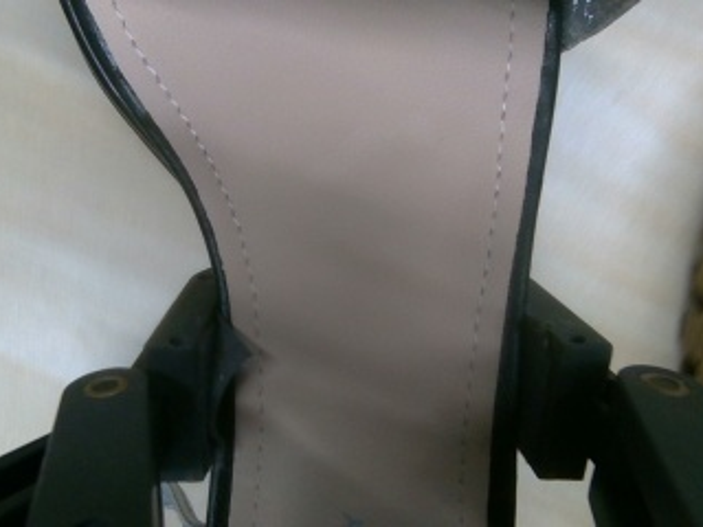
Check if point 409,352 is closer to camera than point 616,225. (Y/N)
Y.
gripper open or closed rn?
Partly open, fingers apart
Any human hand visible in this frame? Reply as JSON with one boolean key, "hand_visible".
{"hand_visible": false}
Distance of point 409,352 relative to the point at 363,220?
About 2.3 cm.
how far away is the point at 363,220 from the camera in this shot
About 7.7 cm.
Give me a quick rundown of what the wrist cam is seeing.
A smooth pinkish-beige item with dashed stitching and black edging fills the middle of the view, with black gripper fingers on either side of it. The background is a pale, cream-coloured surface. There's a dark piece at the top right and something brown cut off at the right edge.
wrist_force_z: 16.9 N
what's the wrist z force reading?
16.9 N
